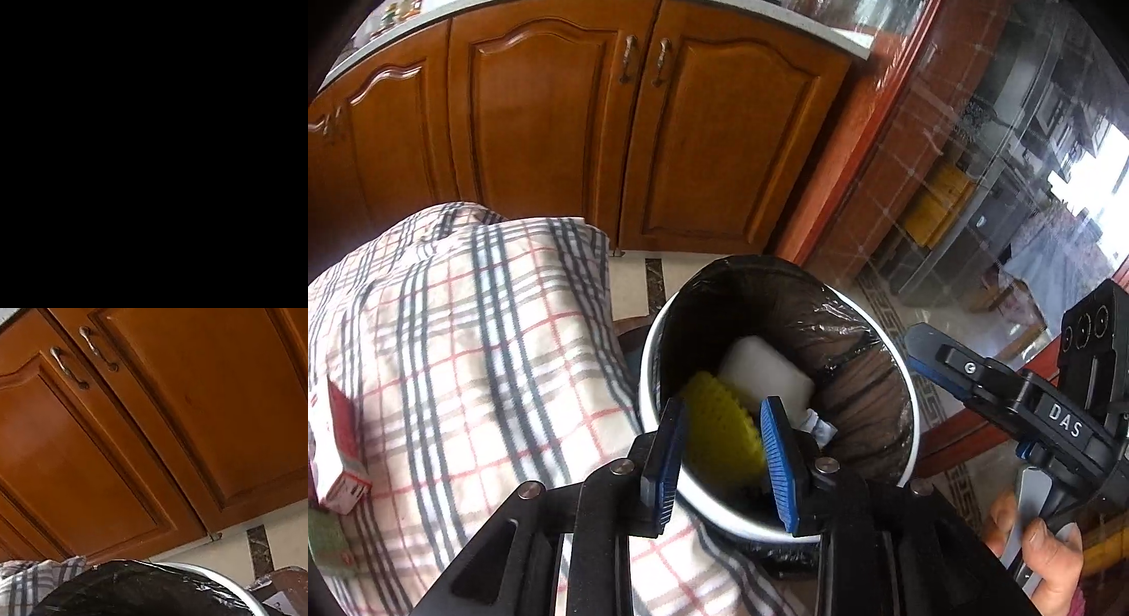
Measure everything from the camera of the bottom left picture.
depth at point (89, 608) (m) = 0.228
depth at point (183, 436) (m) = 0.789
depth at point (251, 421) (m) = 0.764
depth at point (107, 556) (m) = 0.981
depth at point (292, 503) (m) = 0.872
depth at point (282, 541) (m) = 0.841
